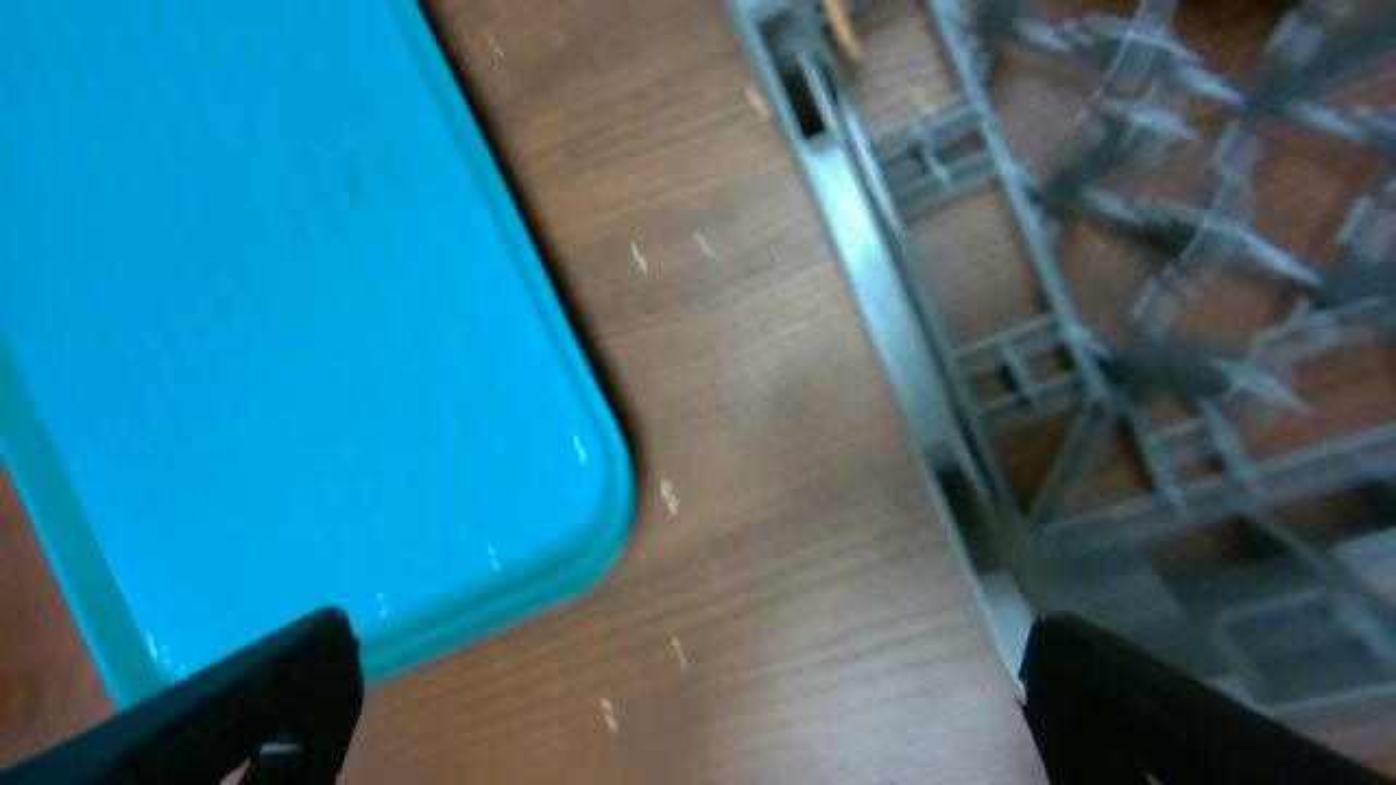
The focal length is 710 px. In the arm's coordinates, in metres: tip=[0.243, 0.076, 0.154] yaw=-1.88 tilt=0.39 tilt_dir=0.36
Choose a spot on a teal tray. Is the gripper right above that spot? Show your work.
Teal tray: pixel (308, 426)
Where the gripper would land: (807, 431)
Error right in the picture ≈ -0.217 m
Error up in the picture ≈ -0.010 m
Picture right, in the arm's axes = (cos(yaw), sin(yaw)) = (cos(-1.88), sin(-1.88)) = (-0.304, -0.953)
Picture up, in the arm's axes = (-sin(yaw), cos(yaw)) = (0.953, -0.304)
Move = error right × picture right + error up × picture up = -0.217 × (-0.304, -0.953) + (-0.010) × (0.953, -0.304) = (0.056, 0.210) m
Target = tip + move = (0.243, 0.076) + (0.056, 0.210) = (0.299, 0.286) m
Length of the move = √(0.056² + 0.210²) = 0.217 m
Lined up (within 0.02 m)? 0.217 ≥ 0.02, so no
